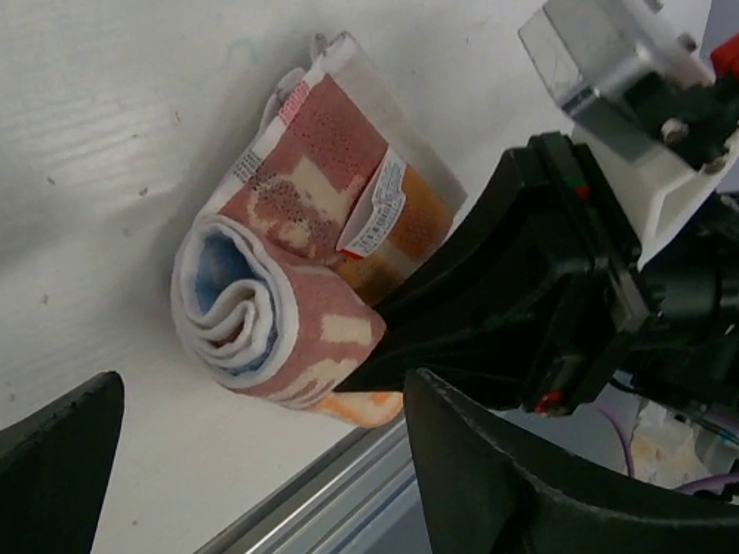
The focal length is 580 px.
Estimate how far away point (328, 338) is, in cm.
20.2
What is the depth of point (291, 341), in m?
0.19
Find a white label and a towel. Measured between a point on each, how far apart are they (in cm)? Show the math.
White label: at (378, 209), depth ~ 24.4 cm
Towel: at (338, 200), depth ~ 23.7 cm
Gap in the image plane ~ 1.8 cm
Depth gap = 24.4 - 23.7 = 0.7 cm
Distance = sqrt(gap in the image plane**2 + depth gap**2) = sqrt(1.8**2 + 0.7**2) = 1.9 cm
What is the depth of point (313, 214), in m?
0.23
